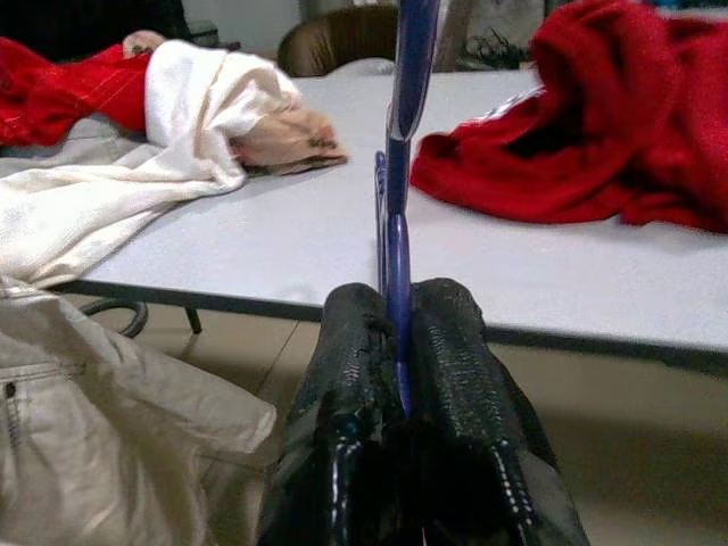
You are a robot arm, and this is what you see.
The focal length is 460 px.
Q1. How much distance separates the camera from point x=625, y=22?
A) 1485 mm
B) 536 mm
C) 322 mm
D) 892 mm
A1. C

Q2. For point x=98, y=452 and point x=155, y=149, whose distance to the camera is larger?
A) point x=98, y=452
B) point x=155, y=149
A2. B

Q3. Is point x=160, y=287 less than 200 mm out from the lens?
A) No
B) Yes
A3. A

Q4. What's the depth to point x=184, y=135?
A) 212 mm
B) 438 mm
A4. B

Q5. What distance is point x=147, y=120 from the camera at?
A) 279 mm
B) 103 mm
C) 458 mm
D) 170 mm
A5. C

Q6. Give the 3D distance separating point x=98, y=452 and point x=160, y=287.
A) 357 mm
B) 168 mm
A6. B

